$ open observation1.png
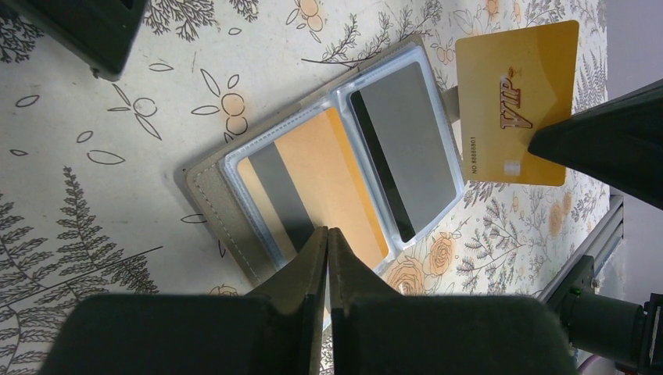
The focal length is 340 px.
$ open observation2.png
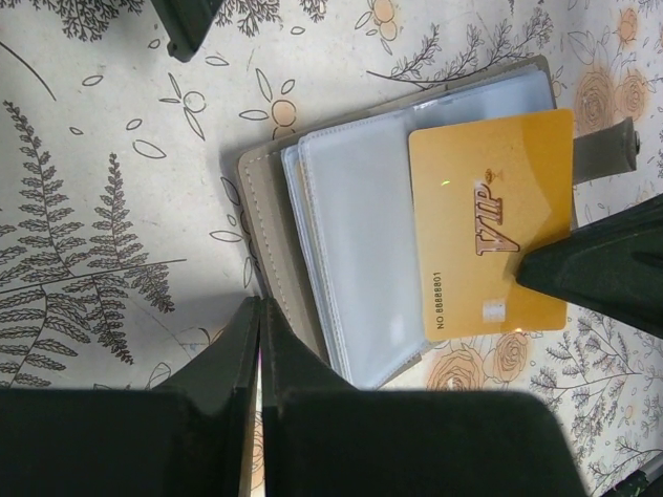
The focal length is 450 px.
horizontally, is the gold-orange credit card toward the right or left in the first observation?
right
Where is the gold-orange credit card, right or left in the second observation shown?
right
